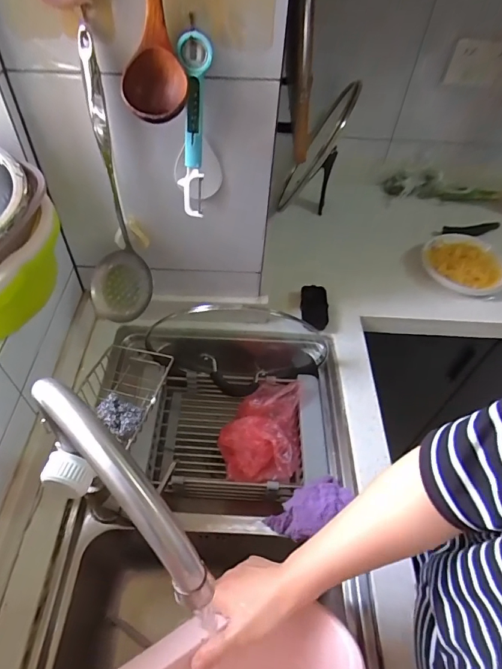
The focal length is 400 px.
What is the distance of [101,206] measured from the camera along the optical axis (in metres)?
0.645

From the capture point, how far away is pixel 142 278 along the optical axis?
2.124 ft

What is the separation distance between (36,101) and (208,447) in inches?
22.97

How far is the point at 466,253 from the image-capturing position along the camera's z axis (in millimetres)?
943

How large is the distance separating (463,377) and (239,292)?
2.223 feet

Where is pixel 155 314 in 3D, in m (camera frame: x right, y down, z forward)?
(-0.188, -0.038, 0.782)

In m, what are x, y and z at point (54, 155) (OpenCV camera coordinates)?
(-0.282, -0.255, 0.585)

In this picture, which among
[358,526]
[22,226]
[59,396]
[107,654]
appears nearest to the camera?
[59,396]

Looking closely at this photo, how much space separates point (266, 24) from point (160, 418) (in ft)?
1.996

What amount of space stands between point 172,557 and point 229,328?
560mm

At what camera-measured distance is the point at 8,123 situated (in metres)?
0.532

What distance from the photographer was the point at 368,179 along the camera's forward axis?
1.164 metres

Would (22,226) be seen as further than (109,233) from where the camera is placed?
No

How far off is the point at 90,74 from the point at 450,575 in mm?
655

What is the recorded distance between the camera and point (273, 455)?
2.255ft

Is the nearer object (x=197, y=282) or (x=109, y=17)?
(x=109, y=17)

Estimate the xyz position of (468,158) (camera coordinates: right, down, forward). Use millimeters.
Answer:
(614, -498, 1221)

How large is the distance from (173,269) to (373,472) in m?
0.468

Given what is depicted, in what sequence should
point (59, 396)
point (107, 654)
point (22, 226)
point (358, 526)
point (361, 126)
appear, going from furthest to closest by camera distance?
point (361, 126)
point (107, 654)
point (22, 226)
point (358, 526)
point (59, 396)

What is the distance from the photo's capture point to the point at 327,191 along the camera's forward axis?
108.4 cm

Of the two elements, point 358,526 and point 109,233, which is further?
point 109,233

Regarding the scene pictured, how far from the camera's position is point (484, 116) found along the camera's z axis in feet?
3.757

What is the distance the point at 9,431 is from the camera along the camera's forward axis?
539 mm
